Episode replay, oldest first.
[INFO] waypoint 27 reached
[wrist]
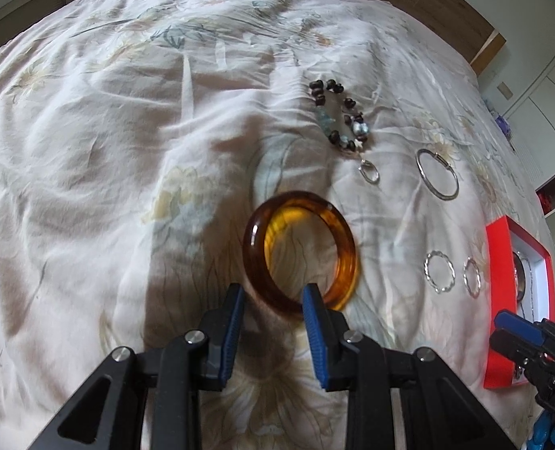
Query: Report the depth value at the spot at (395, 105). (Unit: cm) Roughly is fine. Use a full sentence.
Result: The estimated depth of the spot at (395, 105) from the camera is 26 centimeters.
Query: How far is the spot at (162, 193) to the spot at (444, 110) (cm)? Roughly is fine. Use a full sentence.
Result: The straight-line distance between the spot at (162, 193) and the spot at (444, 110) is 50 centimeters.
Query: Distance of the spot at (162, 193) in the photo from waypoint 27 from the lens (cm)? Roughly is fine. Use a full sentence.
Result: Measured from the camera, the spot at (162, 193) in the photo from waypoint 27 is 11 centimeters away.
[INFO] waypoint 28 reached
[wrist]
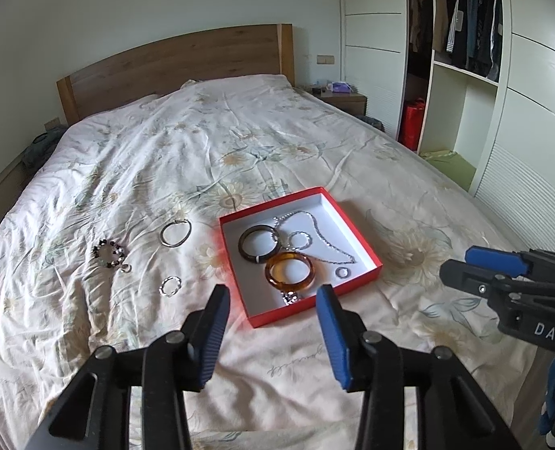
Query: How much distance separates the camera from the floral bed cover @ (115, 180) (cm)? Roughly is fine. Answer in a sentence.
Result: The camera's distance to the floral bed cover @ (115, 180) comes out to 65 centimeters.
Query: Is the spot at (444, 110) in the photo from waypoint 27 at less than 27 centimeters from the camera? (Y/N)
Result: N
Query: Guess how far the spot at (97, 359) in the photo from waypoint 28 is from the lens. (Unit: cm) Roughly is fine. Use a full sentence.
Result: From the lens, the spot at (97, 359) in the photo from waypoint 28 is about 6 centimeters away.
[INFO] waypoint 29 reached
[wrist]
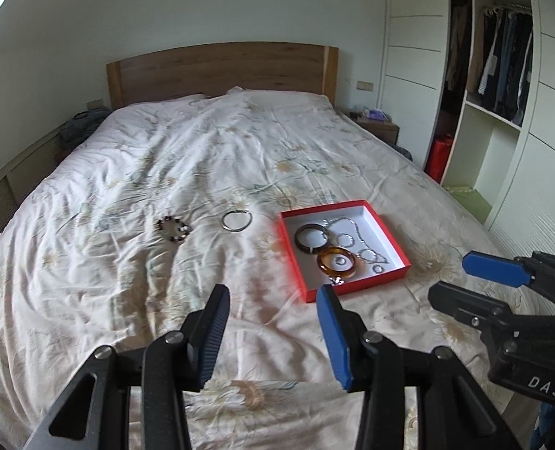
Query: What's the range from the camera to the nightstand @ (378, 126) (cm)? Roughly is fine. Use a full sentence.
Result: The picture puts the nightstand @ (378, 126) at a depth of 179 centimeters.
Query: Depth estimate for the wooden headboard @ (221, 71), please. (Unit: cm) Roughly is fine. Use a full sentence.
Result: The distance between the lens and the wooden headboard @ (221, 71) is 161 centimeters.
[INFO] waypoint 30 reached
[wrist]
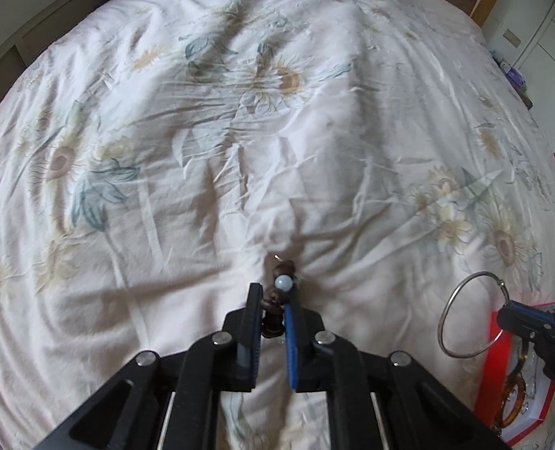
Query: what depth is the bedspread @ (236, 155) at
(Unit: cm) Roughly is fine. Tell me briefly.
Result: The camera is separated from the bedspread @ (236, 155) by 21 centimeters.
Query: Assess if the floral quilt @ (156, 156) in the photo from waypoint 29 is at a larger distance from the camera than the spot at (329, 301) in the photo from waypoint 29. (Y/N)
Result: Y
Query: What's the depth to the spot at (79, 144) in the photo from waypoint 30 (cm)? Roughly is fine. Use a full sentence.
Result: Along the camera's viewing axis, the spot at (79, 144) in the photo from waypoint 30 is 21 centimeters out.
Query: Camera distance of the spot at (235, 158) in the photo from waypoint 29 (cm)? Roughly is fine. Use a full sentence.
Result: The spot at (235, 158) in the photo from waypoint 29 sits 81 centimeters from the camera.
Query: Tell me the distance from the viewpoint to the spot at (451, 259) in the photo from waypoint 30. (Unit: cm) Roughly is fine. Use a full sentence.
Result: The range from the camera to the spot at (451, 259) in the photo from waypoint 30 is 21 centimeters.
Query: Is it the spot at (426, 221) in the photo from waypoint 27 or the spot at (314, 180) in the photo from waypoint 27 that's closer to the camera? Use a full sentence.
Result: Depth-wise, of the spot at (426, 221) in the photo from waypoint 27 and the spot at (314, 180) in the photo from waypoint 27, the nearer is the spot at (314, 180) in the photo from waypoint 27.
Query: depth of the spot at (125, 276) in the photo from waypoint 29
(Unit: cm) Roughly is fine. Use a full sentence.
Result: The z-distance from the camera to the spot at (125, 276) in the photo from waypoint 29 is 38 centimeters.
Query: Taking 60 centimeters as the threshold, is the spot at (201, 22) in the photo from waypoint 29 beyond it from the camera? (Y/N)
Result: Y
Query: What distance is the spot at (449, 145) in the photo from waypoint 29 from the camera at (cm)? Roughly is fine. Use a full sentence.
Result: The estimated depth of the spot at (449, 145) in the photo from waypoint 29 from the camera is 147 centimeters.
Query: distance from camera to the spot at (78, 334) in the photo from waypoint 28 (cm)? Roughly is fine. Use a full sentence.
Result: Relative to the camera, the spot at (78, 334) in the photo from waypoint 28 sits at a depth of 28 centimeters.
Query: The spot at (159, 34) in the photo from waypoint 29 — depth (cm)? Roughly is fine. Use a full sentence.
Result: Looking through the camera, the spot at (159, 34) in the photo from waypoint 29 is about 131 centimeters away.
